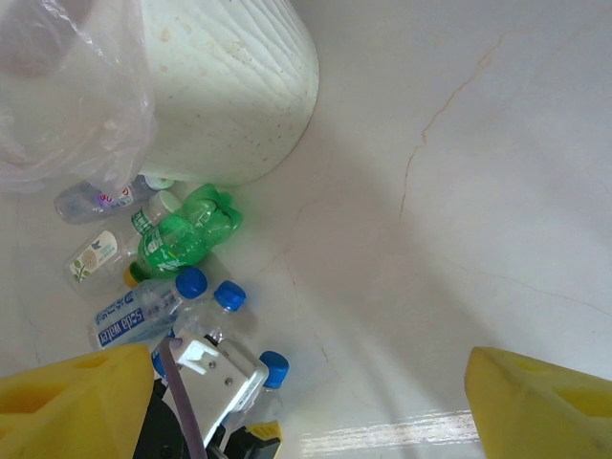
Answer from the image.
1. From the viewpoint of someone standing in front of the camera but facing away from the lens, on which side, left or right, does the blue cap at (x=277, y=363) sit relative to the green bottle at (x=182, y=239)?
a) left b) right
b) right
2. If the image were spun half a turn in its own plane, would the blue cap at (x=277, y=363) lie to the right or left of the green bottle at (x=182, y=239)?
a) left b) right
a) left
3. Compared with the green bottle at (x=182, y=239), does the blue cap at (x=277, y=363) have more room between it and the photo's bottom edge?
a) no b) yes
a) no
